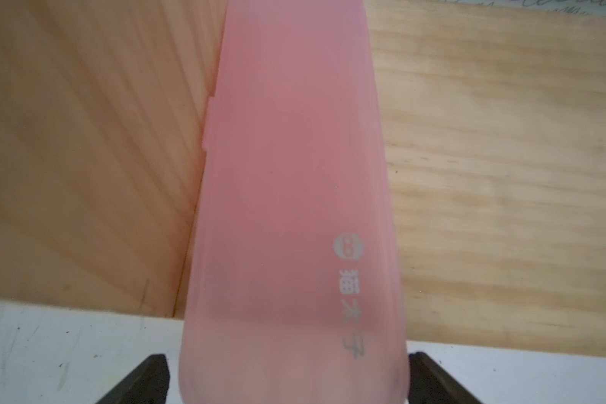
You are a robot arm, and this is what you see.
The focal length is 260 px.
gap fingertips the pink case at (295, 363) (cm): 1.9
